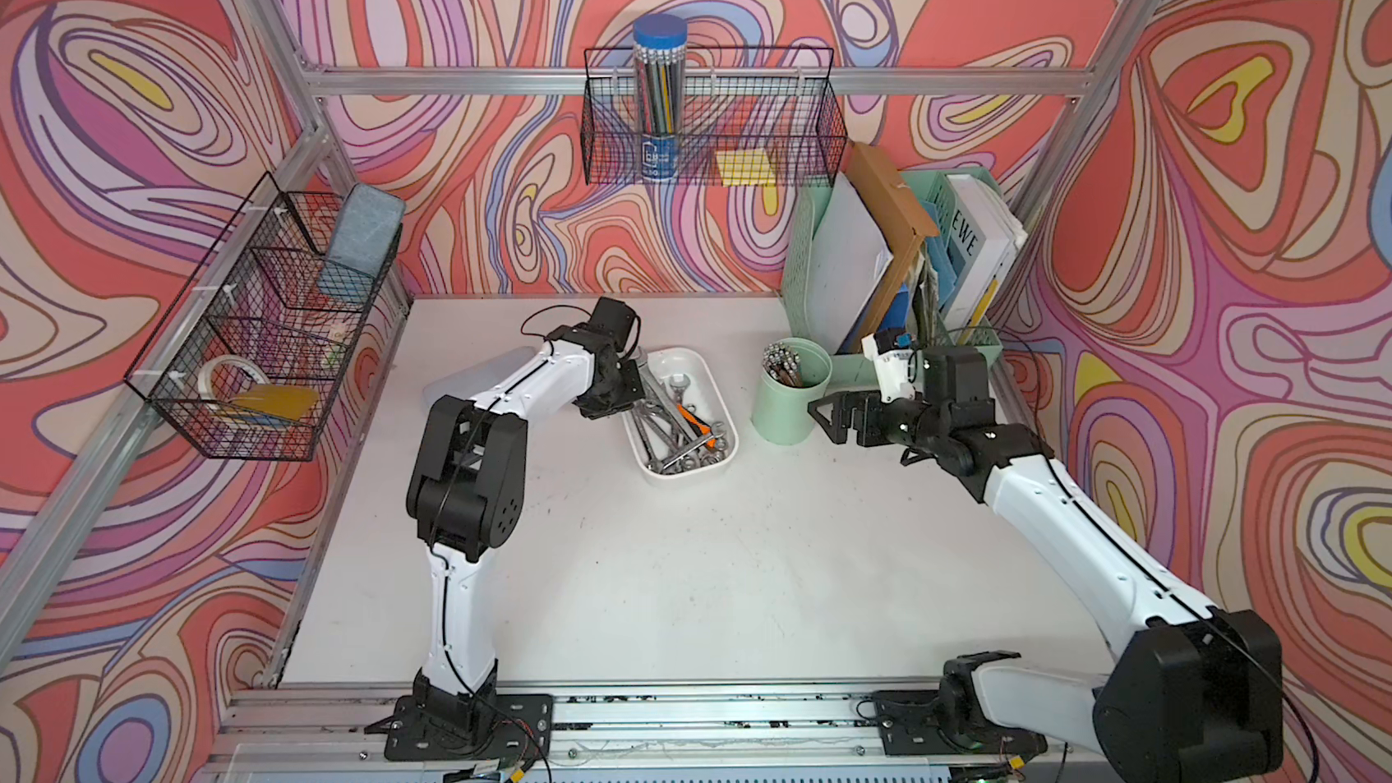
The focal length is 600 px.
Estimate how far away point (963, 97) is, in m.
0.960
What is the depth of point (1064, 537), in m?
0.498
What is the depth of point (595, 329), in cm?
81.3
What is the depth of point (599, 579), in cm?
88.0
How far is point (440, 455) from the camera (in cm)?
55.5
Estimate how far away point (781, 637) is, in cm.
82.3
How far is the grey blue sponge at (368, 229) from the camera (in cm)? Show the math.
Opposite edges: (353, 267), (384, 191)
Actual size: about 11.3 cm
Size in the image = sqrt((384 - 353)^2 + (267 - 191)^2) = 82 px
Depth = focal length * actual size / size in the image = 600 * 11.3 / 82 = 82.7 cm
